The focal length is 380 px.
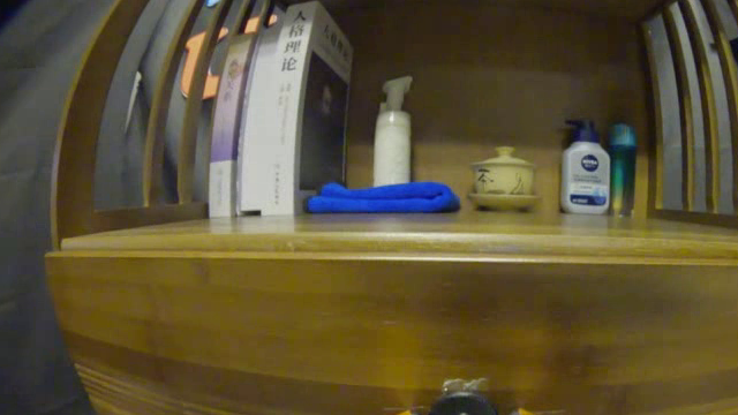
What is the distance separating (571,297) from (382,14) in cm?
55.7

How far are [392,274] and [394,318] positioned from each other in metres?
0.018

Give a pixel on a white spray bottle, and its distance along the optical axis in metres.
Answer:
(392,133), 0.455 metres

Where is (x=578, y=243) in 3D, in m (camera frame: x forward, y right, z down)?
(0.120, 0.074, 0.013)

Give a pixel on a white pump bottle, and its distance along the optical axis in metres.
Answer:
(585, 168), 0.406 metres

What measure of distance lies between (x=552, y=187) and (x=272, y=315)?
0.420m

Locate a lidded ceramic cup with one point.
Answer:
[503, 176]

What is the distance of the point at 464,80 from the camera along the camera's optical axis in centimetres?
48.4

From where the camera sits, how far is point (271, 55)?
366mm

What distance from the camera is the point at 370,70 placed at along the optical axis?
0.513m

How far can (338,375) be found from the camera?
0.136 meters

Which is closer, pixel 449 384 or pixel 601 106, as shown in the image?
pixel 449 384

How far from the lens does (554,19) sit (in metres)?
0.455

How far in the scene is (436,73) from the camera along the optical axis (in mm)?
493

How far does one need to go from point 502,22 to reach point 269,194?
420 millimetres

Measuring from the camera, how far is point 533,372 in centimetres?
11.7

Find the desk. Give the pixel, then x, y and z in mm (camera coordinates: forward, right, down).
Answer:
(460,236), at (132, 33, 12)

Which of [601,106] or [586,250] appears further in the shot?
[601,106]

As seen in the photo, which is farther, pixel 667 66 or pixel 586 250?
pixel 667 66

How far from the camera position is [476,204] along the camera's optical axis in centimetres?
42.0

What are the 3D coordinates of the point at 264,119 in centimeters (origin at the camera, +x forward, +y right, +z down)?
(36.5, -10.8, -10.4)

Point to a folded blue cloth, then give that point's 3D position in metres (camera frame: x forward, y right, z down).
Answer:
(383,197), at (0.356, 0.013, -0.011)
